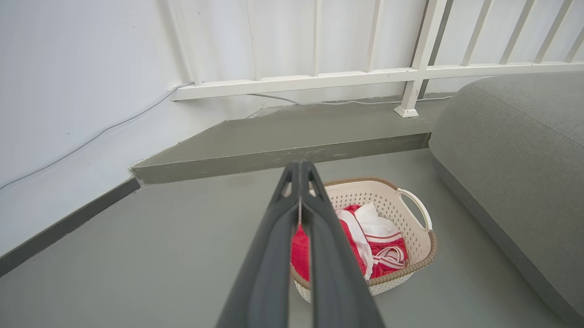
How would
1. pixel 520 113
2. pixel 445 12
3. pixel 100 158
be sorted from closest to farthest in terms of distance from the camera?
pixel 520 113 < pixel 100 158 < pixel 445 12

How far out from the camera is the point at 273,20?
827mm

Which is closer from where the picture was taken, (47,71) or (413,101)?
(47,71)

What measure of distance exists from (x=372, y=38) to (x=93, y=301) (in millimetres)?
1010

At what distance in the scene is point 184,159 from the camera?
2.349 ft

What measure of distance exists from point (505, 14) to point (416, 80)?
45.7 centimetres

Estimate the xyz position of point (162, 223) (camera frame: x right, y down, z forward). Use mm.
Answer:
(-356, 164, 622)

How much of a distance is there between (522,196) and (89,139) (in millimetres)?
978

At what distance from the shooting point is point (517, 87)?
1.537ft

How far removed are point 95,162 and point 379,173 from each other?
0.838 m

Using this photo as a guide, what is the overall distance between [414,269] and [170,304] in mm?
479

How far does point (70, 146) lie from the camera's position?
0.537 metres

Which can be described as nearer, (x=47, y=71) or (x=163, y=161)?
(x=47, y=71)

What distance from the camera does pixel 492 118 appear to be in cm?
46.9

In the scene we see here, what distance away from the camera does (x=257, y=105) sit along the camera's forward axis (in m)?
1.021

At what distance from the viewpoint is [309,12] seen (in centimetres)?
81.9

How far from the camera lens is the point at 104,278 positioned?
1.671ft

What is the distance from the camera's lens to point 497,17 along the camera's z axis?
31.70 inches

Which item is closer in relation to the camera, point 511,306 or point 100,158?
point 511,306

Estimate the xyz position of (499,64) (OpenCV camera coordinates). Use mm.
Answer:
(826, -395, 847)

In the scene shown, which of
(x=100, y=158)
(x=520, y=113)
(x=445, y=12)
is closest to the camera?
(x=520, y=113)

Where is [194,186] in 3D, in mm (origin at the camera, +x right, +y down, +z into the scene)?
(-313, 71, 730)

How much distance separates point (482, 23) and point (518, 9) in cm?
25.8
